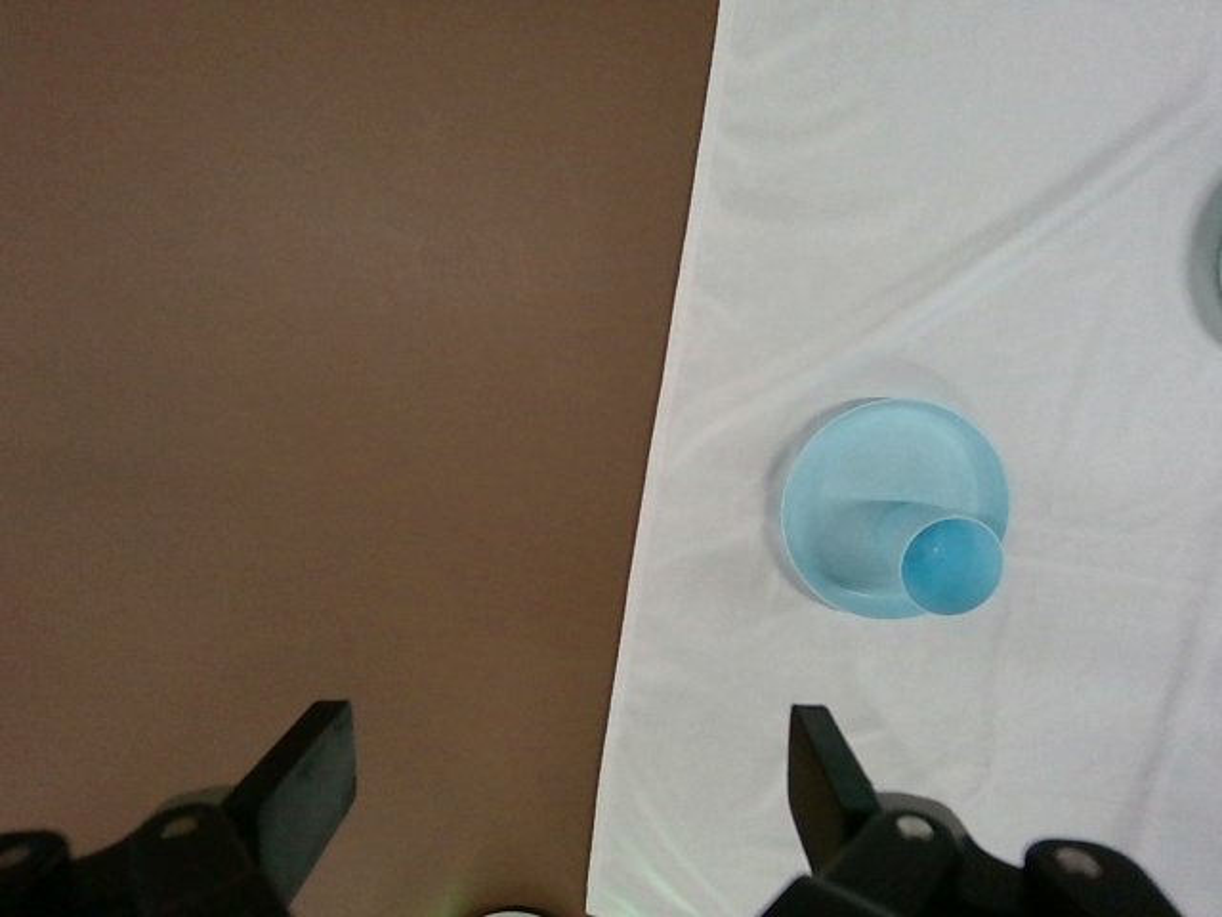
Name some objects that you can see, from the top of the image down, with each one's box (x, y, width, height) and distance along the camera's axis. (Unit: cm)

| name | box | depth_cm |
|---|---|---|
| white cloth | [588, 0, 634, 917] | 57.3 |
| blue plate | [781, 399, 229, 220] | 60.6 |
| blue plastic cup | [823, 501, 181, 114] | 55.9 |

